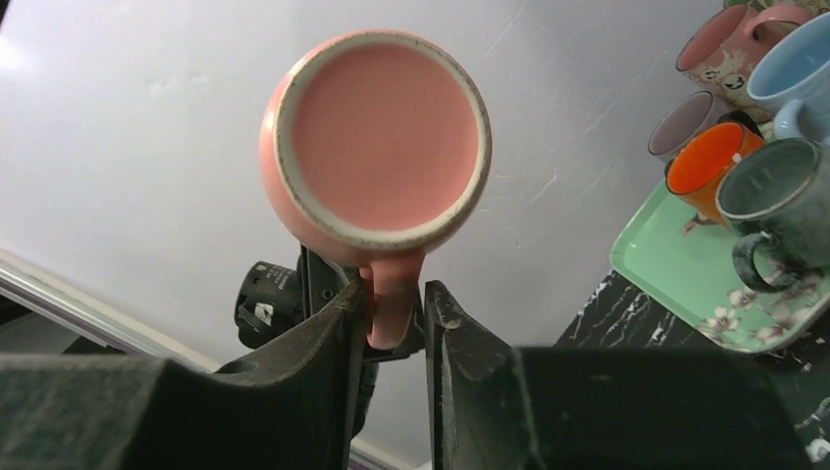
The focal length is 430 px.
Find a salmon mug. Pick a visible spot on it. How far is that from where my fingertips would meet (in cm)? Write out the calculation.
Where the fingertips would meet: at (393, 289), depth ≈ 14.9 cm
Salmon mug: at (376, 137), depth ≈ 12.6 cm
Ahead = object depth − fingertip depth = 12.6 − 14.9 = -2.3 cm
Right of the fingertips ≈ -0.4 cm
Down from the fingertips ≈ -4.8 cm
Total distance = √(ahead² + right² + down²) = √((-2.3)² + (-0.4)² + (-4.8)²) = 5.3 cm
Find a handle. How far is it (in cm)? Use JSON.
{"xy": [745, 249], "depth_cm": 33.6}
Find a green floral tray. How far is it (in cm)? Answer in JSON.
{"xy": [672, 245], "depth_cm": 53.7}
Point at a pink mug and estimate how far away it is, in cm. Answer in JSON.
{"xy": [721, 54], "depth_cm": 46.3}
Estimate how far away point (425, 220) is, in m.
0.13
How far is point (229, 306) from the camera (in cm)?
70.6
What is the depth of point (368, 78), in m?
0.13
